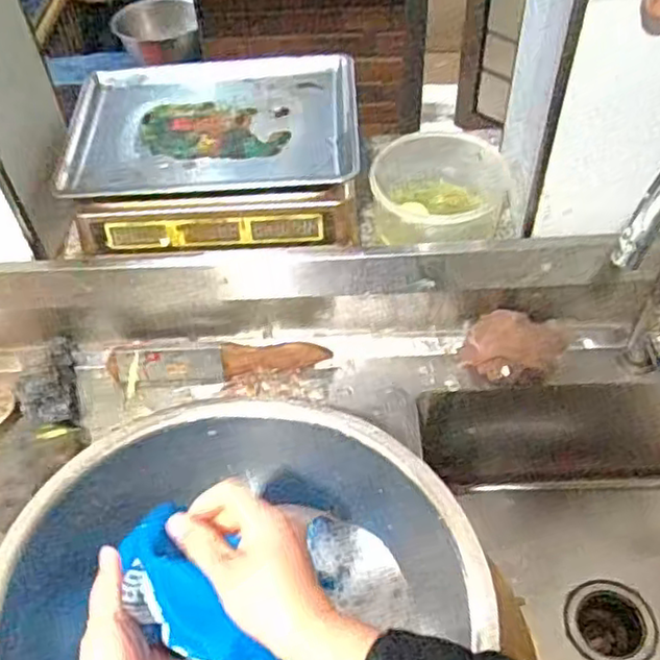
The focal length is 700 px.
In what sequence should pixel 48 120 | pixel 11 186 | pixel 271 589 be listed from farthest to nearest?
pixel 48 120 > pixel 11 186 > pixel 271 589

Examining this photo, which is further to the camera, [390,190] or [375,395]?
[390,190]

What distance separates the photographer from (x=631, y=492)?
1014 mm

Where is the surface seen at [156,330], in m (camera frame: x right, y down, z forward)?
(-0.219, 0.001, 0.880)

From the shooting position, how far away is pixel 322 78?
0.888m

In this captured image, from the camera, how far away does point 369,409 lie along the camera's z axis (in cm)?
80.0

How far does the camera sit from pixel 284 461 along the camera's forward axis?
2.186 feet

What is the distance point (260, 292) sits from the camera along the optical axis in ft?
2.703

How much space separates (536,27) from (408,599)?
1.932 feet

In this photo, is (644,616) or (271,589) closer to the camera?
(271,589)

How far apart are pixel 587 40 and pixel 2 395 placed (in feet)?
2.412

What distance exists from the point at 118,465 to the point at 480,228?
513 millimetres

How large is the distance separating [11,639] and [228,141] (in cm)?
57.4

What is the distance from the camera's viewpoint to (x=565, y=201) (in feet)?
2.551

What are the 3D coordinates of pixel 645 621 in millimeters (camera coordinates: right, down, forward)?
(406, 375, 869)

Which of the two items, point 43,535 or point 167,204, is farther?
point 167,204

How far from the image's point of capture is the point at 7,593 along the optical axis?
0.515 m

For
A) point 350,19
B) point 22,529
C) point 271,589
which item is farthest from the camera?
point 350,19

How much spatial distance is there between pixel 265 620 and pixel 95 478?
0.247m

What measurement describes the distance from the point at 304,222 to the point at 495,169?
24.3 centimetres

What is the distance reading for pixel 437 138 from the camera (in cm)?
88.3

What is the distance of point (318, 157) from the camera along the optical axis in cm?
79.8

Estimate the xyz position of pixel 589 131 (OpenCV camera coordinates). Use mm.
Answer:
(274, -207, 766)
